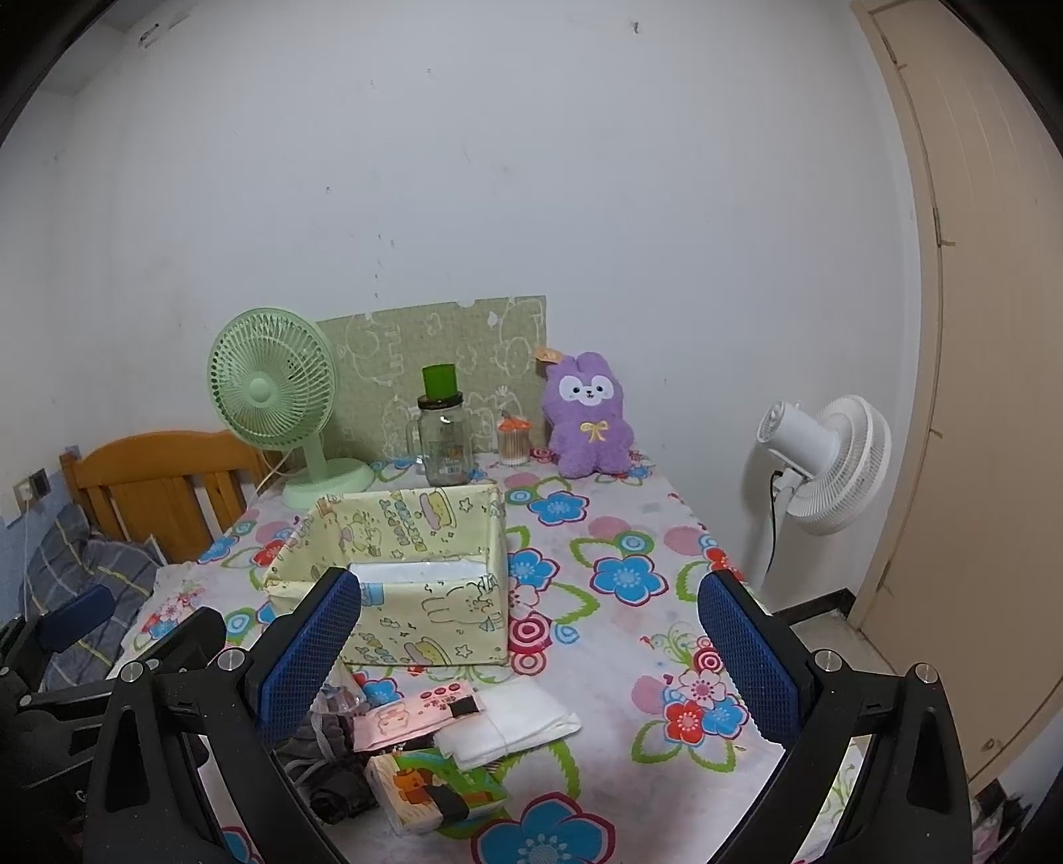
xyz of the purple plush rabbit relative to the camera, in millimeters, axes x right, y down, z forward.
(98, -29, 628)

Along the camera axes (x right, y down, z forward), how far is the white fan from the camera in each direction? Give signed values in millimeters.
(574, -2, 608)

